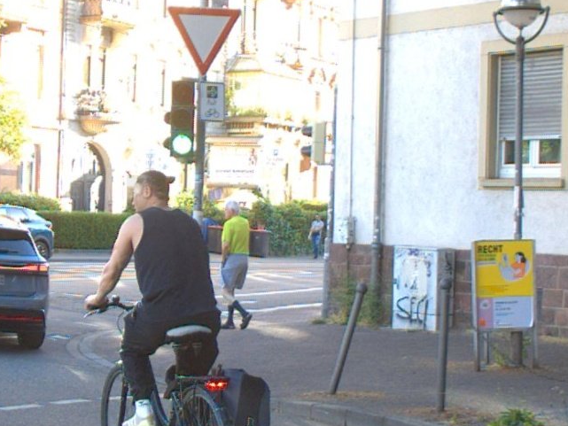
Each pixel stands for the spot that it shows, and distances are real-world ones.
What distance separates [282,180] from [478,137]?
50.0 m

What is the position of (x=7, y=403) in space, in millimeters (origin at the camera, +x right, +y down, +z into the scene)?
(-2289, 1501, 11722)

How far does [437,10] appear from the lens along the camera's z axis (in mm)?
19278

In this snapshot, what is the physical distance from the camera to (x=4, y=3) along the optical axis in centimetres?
5362

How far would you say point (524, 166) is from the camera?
18172mm

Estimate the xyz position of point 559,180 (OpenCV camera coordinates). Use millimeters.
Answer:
(3333, -378, 17555)

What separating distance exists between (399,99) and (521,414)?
30.4 feet

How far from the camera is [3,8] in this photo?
5189 cm

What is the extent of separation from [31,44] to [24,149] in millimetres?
11193

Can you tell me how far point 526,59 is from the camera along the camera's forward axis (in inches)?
584

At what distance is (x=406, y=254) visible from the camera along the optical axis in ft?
62.5

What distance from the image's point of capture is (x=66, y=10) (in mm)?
56923

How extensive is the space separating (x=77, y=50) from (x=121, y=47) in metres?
2.50

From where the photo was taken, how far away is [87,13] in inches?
2265

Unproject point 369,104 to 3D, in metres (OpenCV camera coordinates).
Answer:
(1.20, -1.45, 20.25)

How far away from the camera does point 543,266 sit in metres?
17.7
